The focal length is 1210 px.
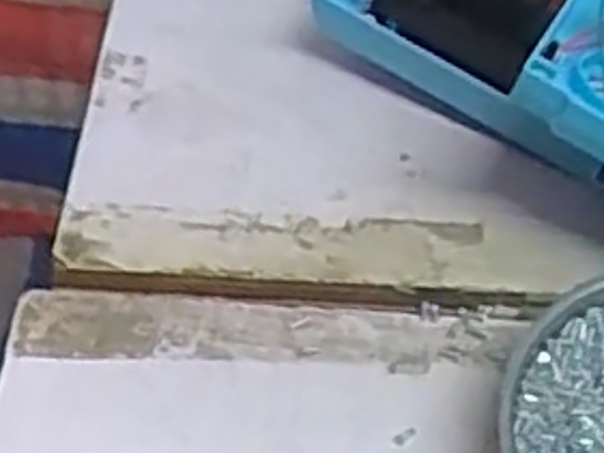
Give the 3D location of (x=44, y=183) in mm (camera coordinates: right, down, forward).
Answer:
(-263, -43, 1275)

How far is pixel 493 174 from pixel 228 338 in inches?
4.48

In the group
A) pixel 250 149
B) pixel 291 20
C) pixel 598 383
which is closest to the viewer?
pixel 598 383

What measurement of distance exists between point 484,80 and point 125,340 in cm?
15.5

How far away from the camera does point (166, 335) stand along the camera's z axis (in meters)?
0.364

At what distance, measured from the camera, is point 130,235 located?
0.382 meters

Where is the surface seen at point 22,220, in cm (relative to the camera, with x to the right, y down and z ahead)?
(-29.4, -0.6, 131.3)

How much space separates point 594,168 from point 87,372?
0.184m

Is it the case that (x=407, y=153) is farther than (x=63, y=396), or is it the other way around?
(x=407, y=153)

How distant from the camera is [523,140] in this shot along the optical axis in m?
0.424

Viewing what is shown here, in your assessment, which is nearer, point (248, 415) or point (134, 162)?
point (248, 415)

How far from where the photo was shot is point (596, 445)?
32.7cm

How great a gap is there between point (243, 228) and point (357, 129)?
66 mm

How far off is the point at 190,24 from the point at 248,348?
161 millimetres

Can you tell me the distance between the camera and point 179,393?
35.0 centimetres

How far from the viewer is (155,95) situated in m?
0.438

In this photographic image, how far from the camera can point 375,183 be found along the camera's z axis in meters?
0.406

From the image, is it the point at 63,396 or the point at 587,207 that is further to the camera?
the point at 587,207

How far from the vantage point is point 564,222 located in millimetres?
398

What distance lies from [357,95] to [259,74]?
0.038 m

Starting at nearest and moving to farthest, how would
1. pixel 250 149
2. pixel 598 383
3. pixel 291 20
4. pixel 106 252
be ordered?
1. pixel 598 383
2. pixel 106 252
3. pixel 250 149
4. pixel 291 20

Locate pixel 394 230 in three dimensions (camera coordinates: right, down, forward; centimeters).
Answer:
(3.0, 0.1, 39.1)

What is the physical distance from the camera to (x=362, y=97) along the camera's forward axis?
443 mm
